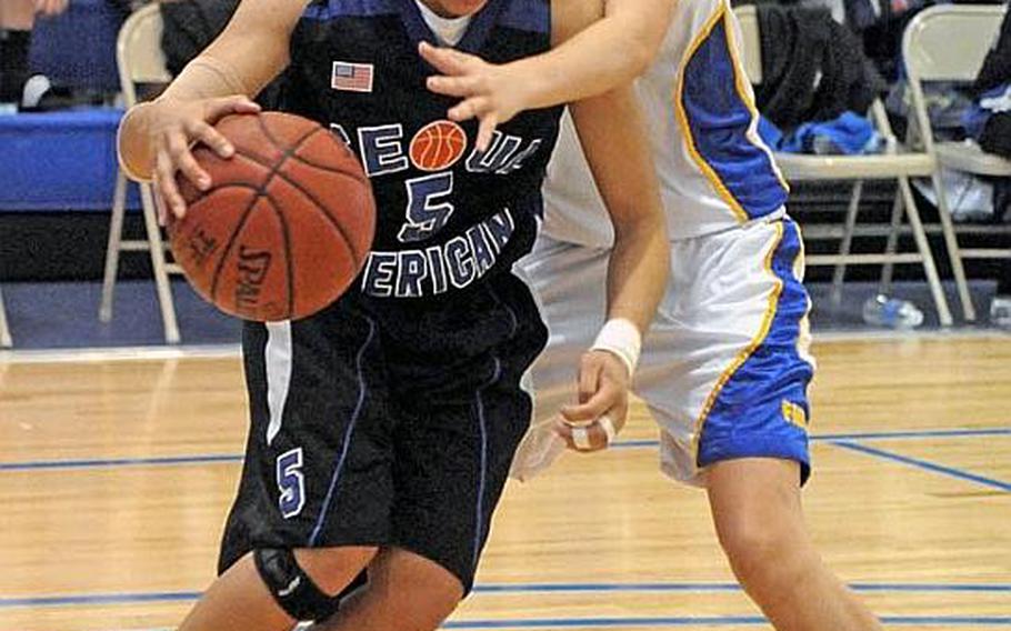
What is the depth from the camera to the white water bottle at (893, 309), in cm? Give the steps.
Opposite edges: (862, 308), (924, 317)
Actual span across the view ≈ 23.0 cm
Span in pixels = √((924 - 862)² + (317 - 308)²) = 63 px
Focal length ≈ 3660 px
Distance from the camera = focal length × actual span / span in pixels = 3660 × 23.0 / 63 = 1336.2 cm
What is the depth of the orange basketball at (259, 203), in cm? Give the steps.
Opposite edges: (271, 111), (271, 322)
Actual span across the view ≈ 24.4 cm
Span in pixels = 322 - 111 = 211 px
Distance from the camera = focal length × actual span / span in pixels = 3660 × 24.4 / 211 = 423.2 cm
